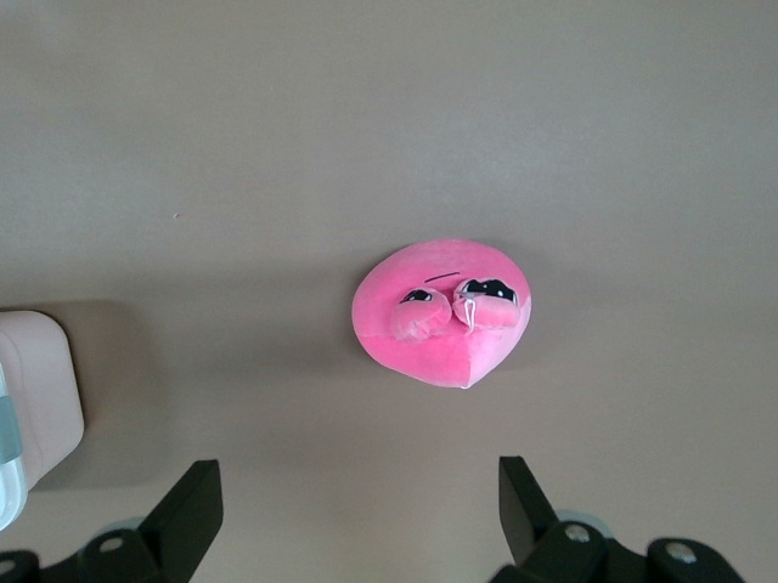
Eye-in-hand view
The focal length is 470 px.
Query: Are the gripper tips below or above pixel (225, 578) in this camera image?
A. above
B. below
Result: A
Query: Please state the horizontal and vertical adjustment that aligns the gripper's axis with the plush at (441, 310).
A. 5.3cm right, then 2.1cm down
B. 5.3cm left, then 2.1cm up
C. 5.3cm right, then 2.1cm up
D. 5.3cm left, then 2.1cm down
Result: C
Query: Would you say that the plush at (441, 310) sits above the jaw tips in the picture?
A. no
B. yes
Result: B
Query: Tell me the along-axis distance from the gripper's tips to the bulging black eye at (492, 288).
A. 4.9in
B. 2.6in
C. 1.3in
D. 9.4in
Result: D
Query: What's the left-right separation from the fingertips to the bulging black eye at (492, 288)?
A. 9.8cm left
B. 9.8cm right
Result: B
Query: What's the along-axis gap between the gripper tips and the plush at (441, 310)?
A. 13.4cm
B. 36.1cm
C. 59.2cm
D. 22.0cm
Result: D
